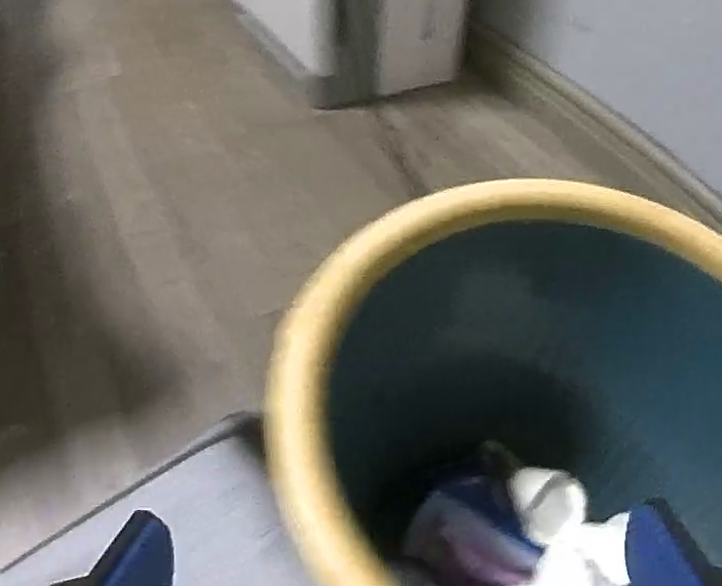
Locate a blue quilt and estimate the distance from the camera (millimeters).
I can't tell, because I don't see any blue quilt.
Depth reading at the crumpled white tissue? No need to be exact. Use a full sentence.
The depth of the crumpled white tissue is 364mm.
